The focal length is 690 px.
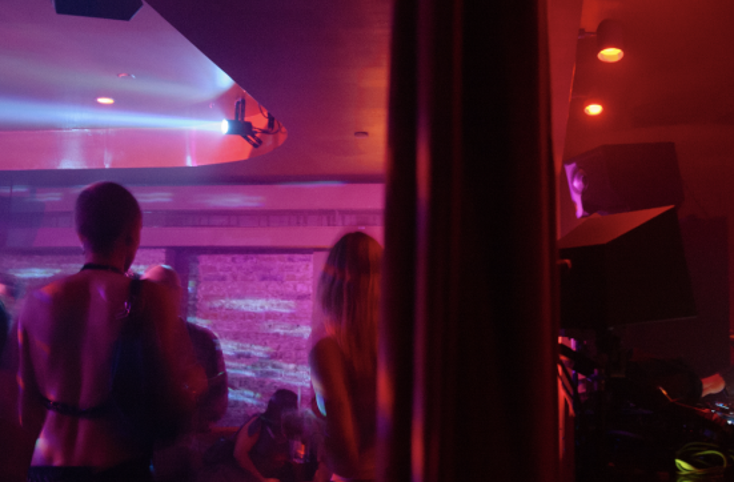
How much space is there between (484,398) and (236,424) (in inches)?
270

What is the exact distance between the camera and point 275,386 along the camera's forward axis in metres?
7.36

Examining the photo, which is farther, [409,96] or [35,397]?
[35,397]

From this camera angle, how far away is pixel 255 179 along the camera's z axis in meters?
6.48

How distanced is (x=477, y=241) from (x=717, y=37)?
348cm

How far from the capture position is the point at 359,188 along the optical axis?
658cm

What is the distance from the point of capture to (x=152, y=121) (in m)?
6.29

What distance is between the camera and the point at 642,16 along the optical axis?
3413 mm

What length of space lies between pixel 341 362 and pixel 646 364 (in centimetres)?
81

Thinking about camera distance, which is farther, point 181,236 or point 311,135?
point 181,236

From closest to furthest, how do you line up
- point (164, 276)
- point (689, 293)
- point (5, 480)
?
point (689, 293) < point (5, 480) < point (164, 276)

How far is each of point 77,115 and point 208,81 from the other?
166 centimetres

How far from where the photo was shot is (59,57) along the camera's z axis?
474cm

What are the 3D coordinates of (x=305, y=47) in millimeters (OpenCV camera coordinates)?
(-272, -902, 3256)

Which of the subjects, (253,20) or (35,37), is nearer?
(253,20)

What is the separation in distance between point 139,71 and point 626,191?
3.40 m

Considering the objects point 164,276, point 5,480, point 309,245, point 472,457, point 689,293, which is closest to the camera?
point 472,457

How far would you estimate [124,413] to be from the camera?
180 cm

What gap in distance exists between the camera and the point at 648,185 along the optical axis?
4373 millimetres

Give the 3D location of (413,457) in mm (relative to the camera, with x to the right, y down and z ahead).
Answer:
(62, 273, 868)

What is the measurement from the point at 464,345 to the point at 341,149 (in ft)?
14.6

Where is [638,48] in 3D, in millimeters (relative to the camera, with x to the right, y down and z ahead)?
(1570, -1110, 3806)

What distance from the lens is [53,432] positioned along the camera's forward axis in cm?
182
